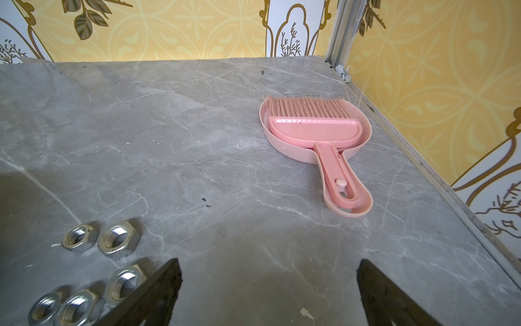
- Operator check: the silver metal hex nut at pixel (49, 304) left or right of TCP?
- left
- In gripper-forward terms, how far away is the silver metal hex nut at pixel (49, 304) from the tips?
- 0.8 centimetres
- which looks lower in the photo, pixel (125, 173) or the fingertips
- the fingertips
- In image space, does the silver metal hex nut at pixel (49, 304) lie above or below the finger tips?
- below
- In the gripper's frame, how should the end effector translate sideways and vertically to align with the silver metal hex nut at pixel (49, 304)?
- left 14.9 centimetres, down 4.8 centimetres
